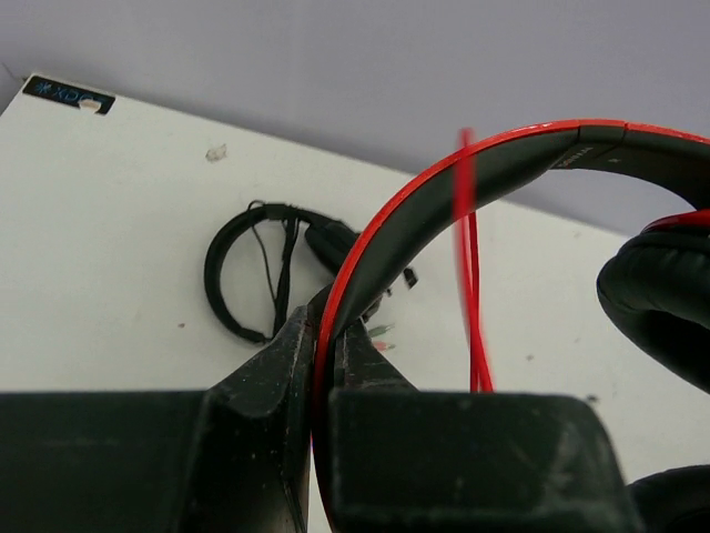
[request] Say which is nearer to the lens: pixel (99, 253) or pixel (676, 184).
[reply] Depth-wise, of pixel (99, 253) and pixel (676, 184), the nearer is pixel (676, 184).
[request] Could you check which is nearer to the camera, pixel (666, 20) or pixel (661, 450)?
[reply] Measured from the camera, the closer of pixel (666, 20) and pixel (661, 450) is pixel (666, 20).
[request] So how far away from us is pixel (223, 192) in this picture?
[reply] The camera's distance to pixel (223, 192) comes out to 21.5 in.
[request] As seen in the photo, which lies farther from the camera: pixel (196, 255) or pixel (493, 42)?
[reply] Looking at pixel (196, 255) and pixel (493, 42), the one further back is pixel (196, 255).
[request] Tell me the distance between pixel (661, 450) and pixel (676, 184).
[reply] Between pixel (661, 450) and pixel (676, 184), the distance is 20.0 in.
